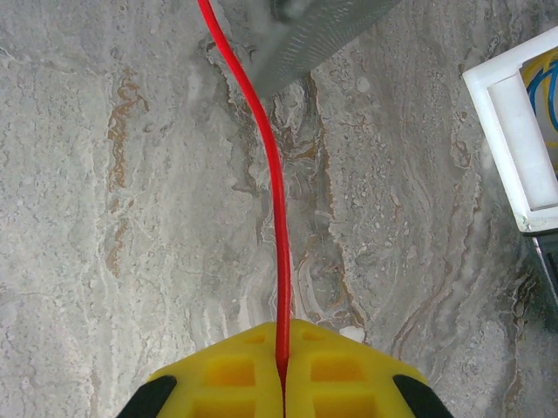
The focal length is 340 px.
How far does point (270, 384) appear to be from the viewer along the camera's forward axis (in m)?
0.06

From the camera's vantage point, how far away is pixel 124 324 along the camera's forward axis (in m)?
0.21

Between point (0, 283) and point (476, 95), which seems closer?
point (0, 283)

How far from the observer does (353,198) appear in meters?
0.24

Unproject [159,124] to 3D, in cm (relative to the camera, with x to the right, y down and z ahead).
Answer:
(-7.4, -5.2, 21.0)

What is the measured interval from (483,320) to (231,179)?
0.738 feet

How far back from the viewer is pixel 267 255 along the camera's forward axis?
0.23 meters

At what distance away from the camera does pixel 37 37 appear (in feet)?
0.64

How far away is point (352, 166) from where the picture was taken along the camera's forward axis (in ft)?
0.78

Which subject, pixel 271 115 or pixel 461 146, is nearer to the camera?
pixel 271 115

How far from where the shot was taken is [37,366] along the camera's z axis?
19.8 centimetres

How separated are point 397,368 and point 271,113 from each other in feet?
0.62

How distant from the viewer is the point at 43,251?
0.20 metres

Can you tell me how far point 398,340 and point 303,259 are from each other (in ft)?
0.32

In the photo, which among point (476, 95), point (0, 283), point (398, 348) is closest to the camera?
point (0, 283)

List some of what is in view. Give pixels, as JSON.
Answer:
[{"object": "red wire", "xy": [277, 226]}]

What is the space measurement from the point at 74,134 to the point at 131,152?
3.3cm

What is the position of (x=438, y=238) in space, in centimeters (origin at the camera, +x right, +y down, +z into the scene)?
(11.9, 2.2, 25.6)
